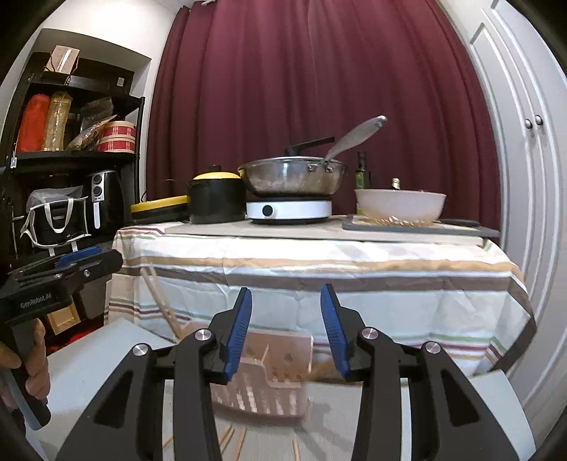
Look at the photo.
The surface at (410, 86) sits 63.7 centimeters from the camera.
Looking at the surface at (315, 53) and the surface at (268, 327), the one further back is the surface at (315, 53).
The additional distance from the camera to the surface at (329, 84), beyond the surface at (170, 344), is 33.2 centimeters.
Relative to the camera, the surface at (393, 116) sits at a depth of 71.4 centimeters.
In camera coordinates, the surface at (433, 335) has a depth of 32.9 centimeters.
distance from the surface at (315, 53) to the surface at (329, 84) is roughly 19.1 centimeters
